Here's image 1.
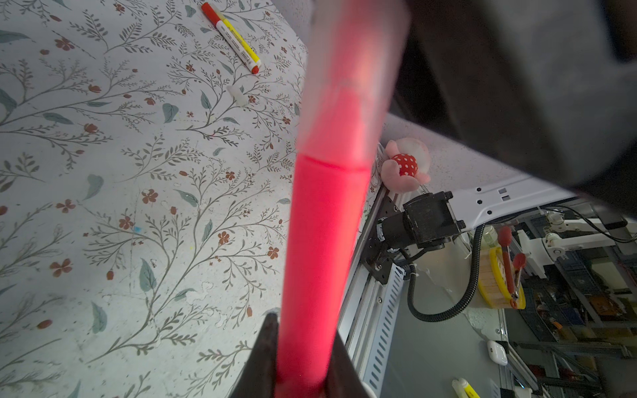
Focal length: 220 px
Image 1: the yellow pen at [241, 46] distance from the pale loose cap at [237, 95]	10.3 cm
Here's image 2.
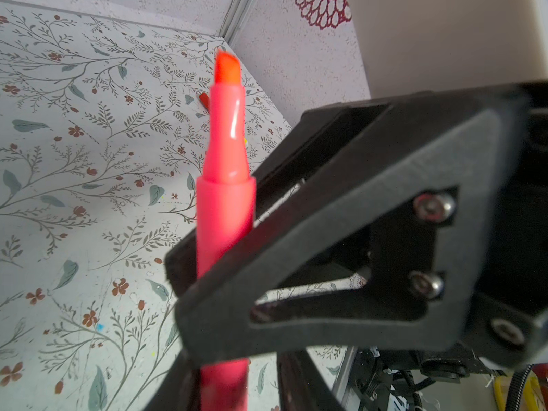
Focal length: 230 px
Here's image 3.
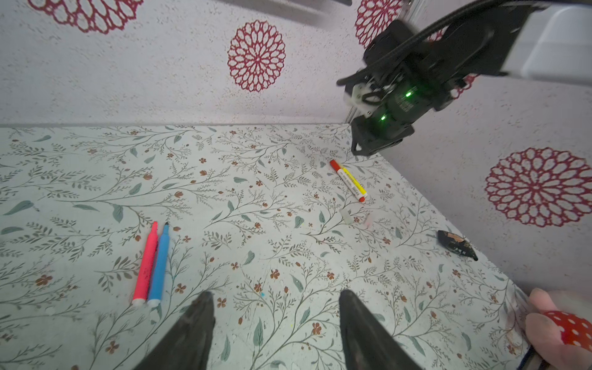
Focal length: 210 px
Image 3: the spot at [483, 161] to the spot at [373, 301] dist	48.3 cm
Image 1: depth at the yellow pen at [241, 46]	42.6 cm
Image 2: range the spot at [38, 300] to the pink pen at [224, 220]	25.2 cm
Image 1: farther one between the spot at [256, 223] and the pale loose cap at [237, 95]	the pale loose cap at [237, 95]
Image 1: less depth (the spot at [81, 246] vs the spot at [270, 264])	the spot at [81, 246]
